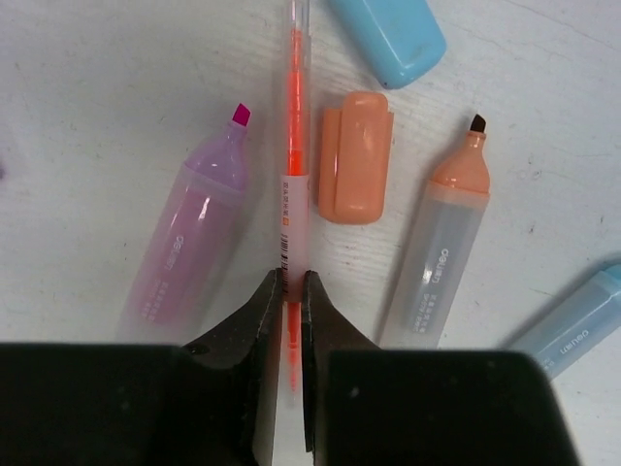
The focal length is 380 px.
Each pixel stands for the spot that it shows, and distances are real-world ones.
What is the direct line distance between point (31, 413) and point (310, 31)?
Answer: I'd say 128 mm.
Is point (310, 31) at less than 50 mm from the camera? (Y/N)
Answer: N.
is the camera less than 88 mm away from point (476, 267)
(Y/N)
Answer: N.
